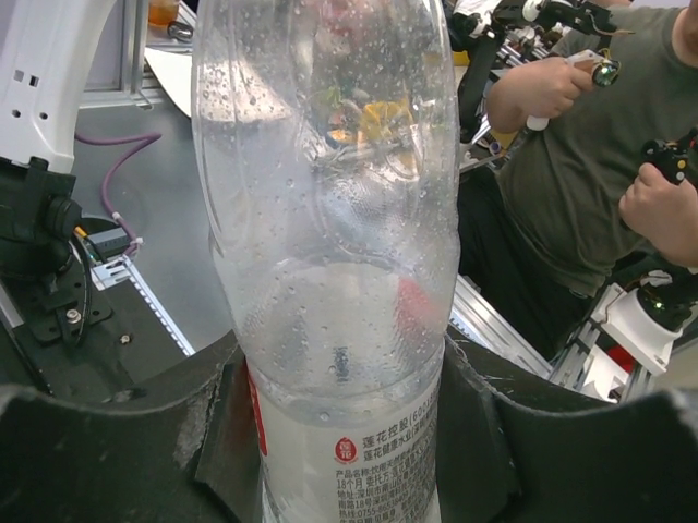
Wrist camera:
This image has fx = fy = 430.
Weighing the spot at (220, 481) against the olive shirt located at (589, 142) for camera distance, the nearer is the spot at (220, 481).
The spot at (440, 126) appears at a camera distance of 9 centimeters.
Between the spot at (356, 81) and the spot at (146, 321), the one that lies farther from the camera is the spot at (146, 321).
